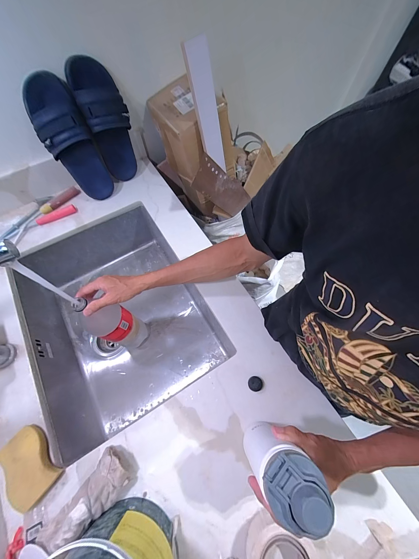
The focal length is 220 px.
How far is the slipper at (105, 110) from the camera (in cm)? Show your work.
Edges: (76, 54), (134, 176)
True size across the line of sight ~ 39.0 cm
Size in pixels = sqrt((134 - 76)**2 + (176 - 54)**2) = 135 px
Distance from the camera = focal length * true size / size in pixels = 220 * 39.0 / 135 = 63.6 cm
